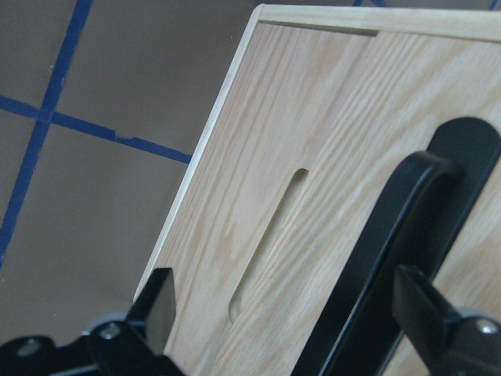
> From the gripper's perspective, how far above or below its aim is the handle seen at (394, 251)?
1.7 cm up
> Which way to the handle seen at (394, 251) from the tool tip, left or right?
Right
